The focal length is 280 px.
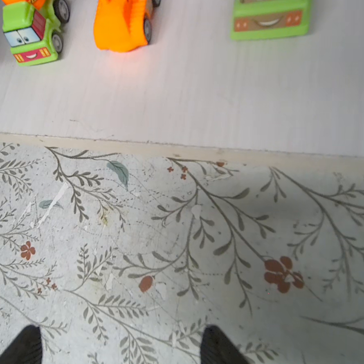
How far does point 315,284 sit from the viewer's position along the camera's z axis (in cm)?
16.6

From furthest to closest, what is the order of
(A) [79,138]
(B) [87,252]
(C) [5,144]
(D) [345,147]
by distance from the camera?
(C) [5,144] > (B) [87,252] > (A) [79,138] > (D) [345,147]

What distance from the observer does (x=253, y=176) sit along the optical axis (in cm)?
18.7

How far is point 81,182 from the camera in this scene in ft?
0.68

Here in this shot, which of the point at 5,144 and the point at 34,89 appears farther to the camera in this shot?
the point at 5,144

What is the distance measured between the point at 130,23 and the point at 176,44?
2.5cm

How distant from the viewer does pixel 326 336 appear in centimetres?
15.9

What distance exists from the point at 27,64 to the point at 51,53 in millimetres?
20

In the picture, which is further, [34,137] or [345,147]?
[34,137]

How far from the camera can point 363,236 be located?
169 mm

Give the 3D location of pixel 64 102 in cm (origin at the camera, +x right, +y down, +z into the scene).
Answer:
(-6.9, -4.4, 15.1)

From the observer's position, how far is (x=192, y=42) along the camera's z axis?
143 millimetres

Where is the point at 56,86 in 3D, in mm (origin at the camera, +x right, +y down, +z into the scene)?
(-76, -55, 155)

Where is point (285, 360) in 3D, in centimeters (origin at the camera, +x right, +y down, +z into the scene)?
(5.2, 8.7, 15.8)

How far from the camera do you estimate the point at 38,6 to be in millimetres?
143

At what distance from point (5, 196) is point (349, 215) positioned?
0.25 meters

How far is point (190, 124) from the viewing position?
0.432 feet

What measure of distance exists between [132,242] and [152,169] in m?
0.05

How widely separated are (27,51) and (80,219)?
4.47 inches

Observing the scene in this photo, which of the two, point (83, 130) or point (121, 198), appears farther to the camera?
point (121, 198)

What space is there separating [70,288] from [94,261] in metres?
0.03

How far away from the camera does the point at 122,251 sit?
188 millimetres

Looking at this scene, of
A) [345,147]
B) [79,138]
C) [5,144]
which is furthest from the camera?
[5,144]
